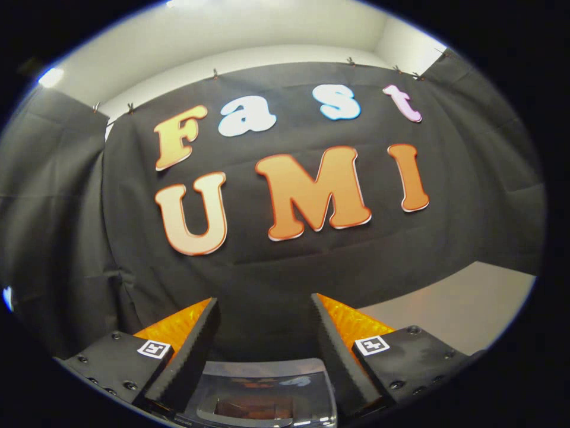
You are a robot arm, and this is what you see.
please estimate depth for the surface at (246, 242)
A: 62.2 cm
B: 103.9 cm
A: 62.2 cm

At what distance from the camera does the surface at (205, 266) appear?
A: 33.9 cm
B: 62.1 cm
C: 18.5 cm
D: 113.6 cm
B: 62.1 cm

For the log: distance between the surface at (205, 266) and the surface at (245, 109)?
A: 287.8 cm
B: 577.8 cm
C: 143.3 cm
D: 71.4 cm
D: 71.4 cm

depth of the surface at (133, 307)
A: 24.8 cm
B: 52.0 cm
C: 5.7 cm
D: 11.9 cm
B: 52.0 cm

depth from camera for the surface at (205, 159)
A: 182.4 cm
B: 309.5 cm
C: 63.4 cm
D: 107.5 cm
C: 63.4 cm

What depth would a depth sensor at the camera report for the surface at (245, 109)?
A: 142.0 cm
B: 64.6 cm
B: 64.6 cm

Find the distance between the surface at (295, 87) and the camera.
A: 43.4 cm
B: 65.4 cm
B: 65.4 cm

